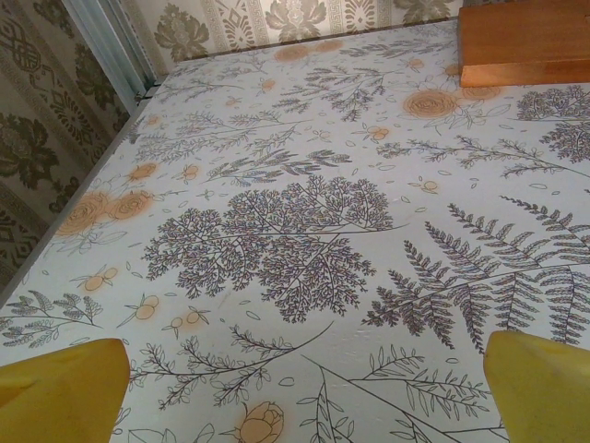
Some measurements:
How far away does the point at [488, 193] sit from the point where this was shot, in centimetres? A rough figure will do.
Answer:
about 21 centimetres
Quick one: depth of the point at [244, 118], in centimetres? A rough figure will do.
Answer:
about 32 centimetres
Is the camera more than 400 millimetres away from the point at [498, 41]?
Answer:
no
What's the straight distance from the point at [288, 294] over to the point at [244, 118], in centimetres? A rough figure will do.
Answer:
about 19 centimetres
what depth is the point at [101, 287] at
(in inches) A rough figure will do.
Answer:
about 9 inches
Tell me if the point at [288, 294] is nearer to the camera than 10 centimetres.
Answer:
no
